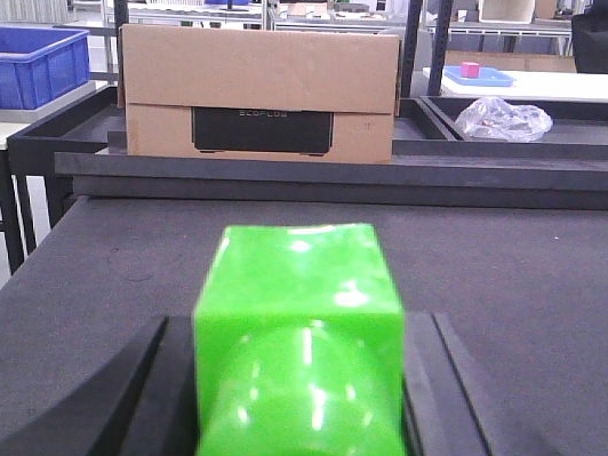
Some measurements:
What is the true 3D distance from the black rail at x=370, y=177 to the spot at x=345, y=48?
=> About 0.220 metres.
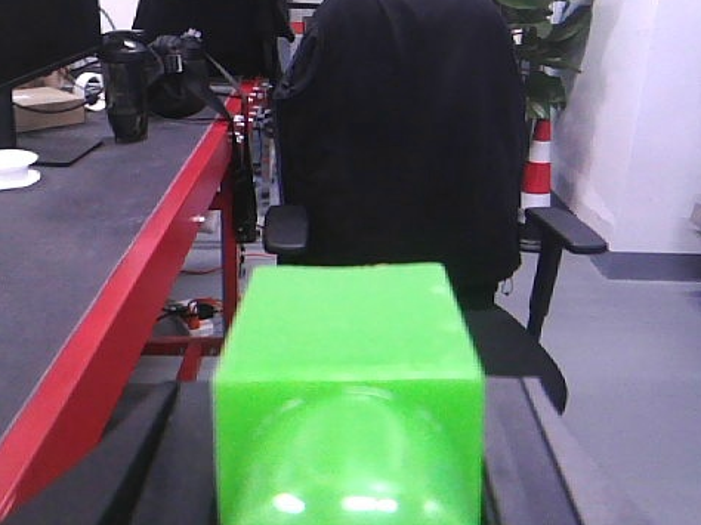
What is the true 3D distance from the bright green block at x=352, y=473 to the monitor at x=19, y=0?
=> About 1.440 metres.
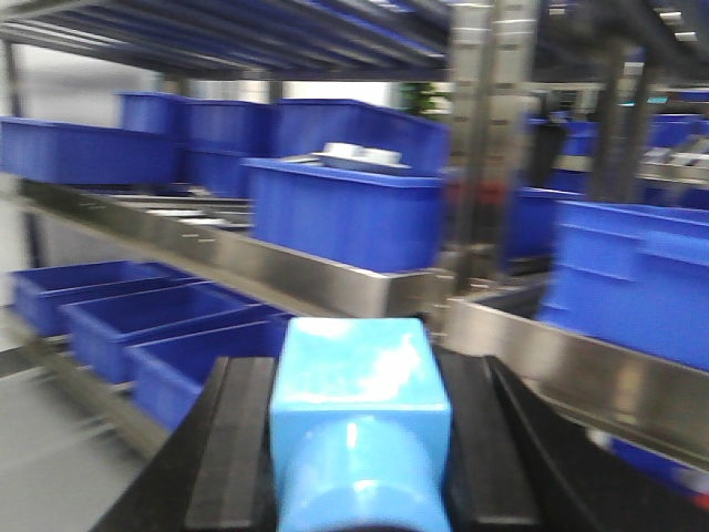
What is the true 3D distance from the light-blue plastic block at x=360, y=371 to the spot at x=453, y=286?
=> About 0.672 metres.
